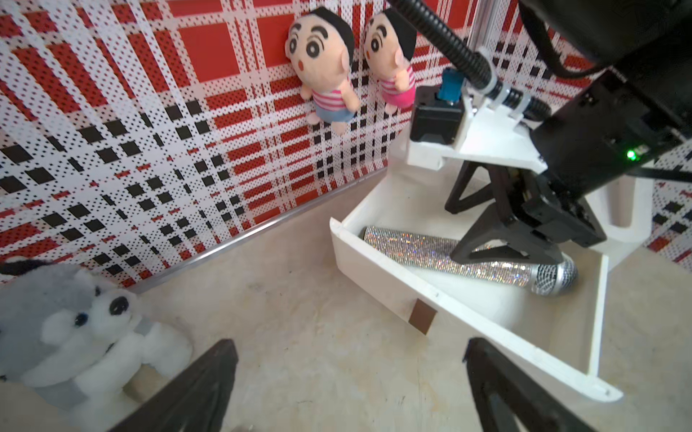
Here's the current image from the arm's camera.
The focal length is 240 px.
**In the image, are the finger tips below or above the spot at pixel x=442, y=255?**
below

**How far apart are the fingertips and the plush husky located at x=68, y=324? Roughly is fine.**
33 cm

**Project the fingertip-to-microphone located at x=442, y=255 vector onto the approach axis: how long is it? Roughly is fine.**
17 cm

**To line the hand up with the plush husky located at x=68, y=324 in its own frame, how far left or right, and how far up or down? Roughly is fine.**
left: 29 cm / down: 12 cm

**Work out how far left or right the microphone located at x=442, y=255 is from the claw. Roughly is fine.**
right: 11 cm

